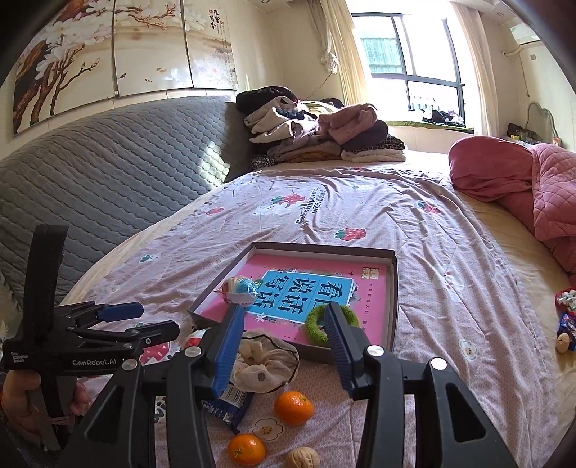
> Which one is less deep in the scene, the point at [414, 152] or the point at [282, 384]? Answer in JSON.
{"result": "point at [282, 384]"}
> I want to know how far the point at [302, 191] is from the camera. (in centimeters) Answer in JSON.
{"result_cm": 76.9}
> please estimate depth for the point at [338, 163]
(in centimeters) Answer in JSON.
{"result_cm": 114.8}
